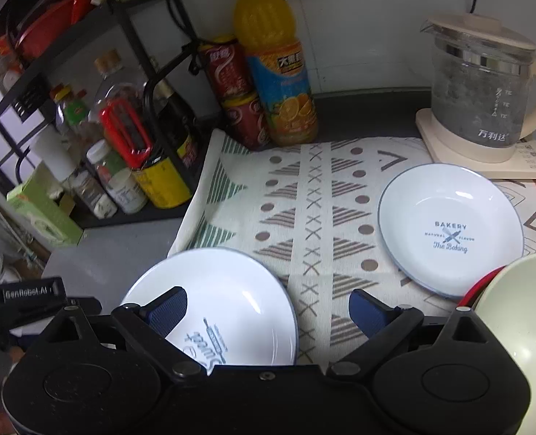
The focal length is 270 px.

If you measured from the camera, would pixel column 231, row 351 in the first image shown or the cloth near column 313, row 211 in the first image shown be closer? pixel column 231, row 351 in the first image shown
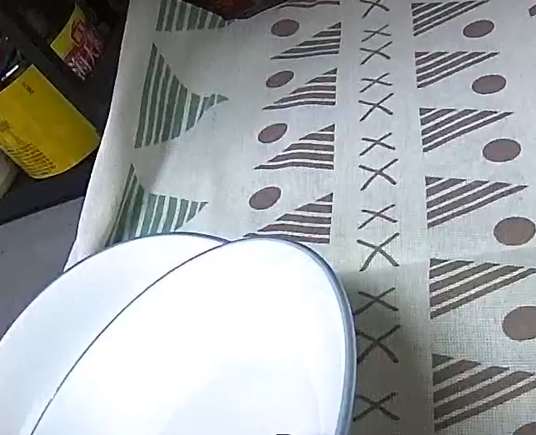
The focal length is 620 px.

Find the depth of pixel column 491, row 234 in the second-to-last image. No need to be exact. 23 centimetres
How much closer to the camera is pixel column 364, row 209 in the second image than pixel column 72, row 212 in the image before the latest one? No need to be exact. 19 centimetres
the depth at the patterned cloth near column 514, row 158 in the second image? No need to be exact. 26 centimetres
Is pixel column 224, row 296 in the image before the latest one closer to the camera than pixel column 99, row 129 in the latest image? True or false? true
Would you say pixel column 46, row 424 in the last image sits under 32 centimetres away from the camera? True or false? true
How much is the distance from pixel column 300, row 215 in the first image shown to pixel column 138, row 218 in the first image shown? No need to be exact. 26 centimetres
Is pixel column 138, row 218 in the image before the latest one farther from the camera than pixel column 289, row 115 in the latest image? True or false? true
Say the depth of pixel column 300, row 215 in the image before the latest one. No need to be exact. 32 centimetres
